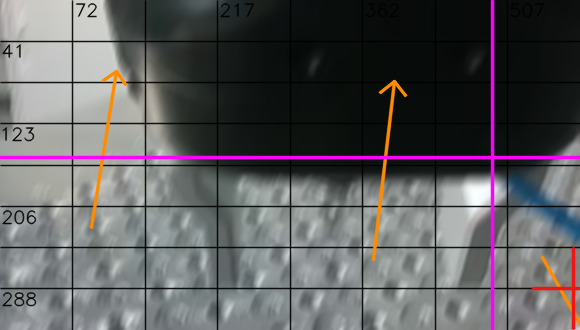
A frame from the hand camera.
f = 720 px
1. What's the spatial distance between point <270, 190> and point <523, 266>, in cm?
9.8 centimeters
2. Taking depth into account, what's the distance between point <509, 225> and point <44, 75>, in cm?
149.9 centimeters
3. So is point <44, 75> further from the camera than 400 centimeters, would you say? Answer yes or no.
no
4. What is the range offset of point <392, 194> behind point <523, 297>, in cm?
6.3 centimeters
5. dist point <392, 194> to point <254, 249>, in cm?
7.6 centimeters
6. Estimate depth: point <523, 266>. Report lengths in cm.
24.7 centimeters
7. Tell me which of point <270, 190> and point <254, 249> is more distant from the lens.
point <270, 190>
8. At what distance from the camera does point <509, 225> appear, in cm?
27.5 centimeters
